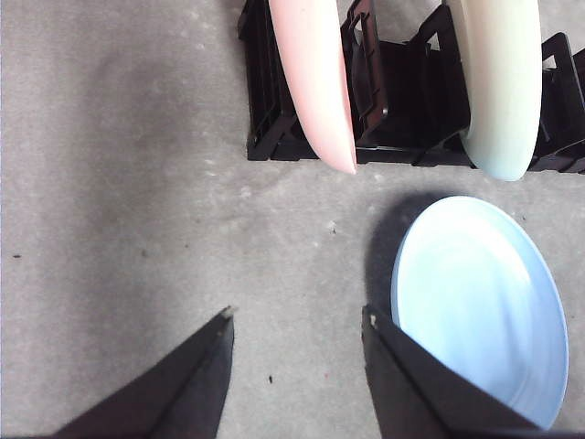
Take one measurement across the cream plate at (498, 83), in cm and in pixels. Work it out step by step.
Real span: about 5.1 cm
Edges: (467, 91), (541, 85)
Span in pixels = sqrt((541 - 467)^2 + (91 - 85)^2) = 74 px
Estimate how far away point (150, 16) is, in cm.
32.5
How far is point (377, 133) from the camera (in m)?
0.358
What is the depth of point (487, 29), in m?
0.251
